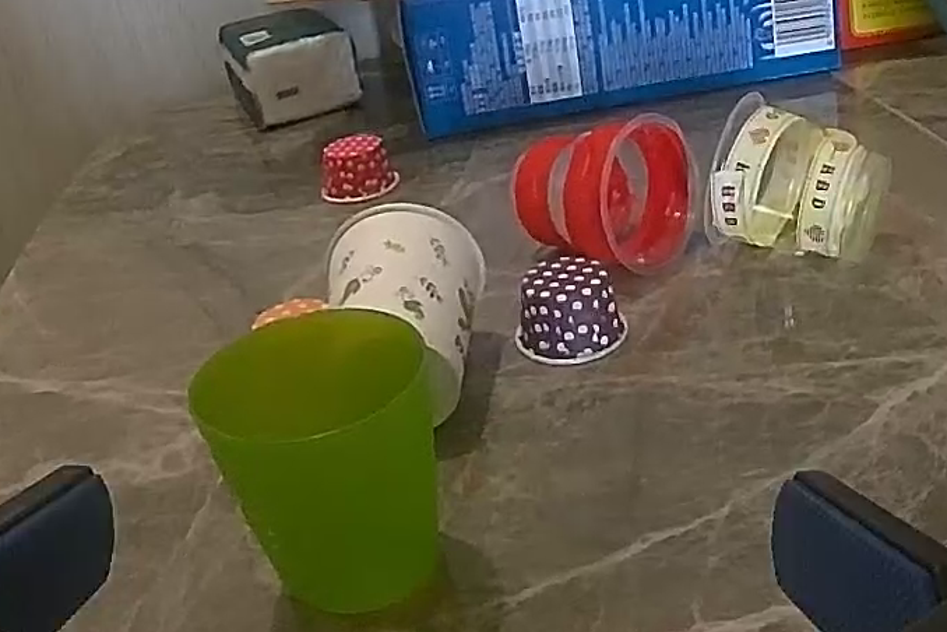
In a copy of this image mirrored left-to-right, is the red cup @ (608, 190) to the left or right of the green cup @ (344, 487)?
Left.
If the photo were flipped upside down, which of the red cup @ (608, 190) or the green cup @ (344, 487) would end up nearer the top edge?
The green cup.
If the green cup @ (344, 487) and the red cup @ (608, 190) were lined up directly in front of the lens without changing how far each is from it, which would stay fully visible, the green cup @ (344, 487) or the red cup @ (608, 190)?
The green cup.
